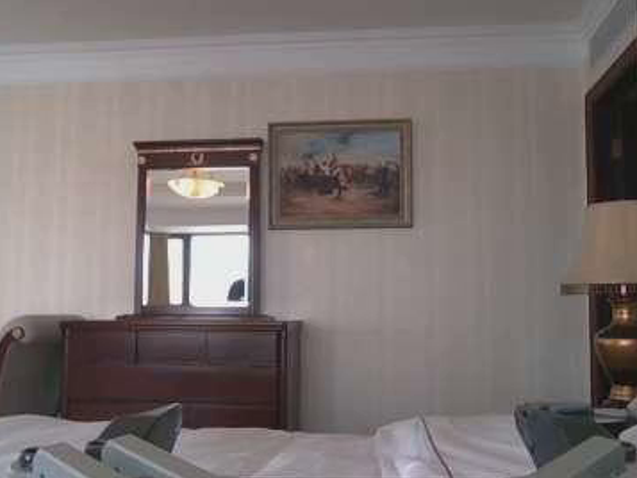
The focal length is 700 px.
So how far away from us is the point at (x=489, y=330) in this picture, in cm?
371.1 centimeters from the camera.
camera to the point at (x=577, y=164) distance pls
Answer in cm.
375.1 centimeters from the camera.
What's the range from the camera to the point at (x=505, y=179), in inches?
149.0 inches, roughly.
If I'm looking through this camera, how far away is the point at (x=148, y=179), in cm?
Somewhere near 394.9 centimeters.
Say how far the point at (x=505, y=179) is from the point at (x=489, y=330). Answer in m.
They're about 0.820 meters apart.
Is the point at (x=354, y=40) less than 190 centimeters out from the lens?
No.
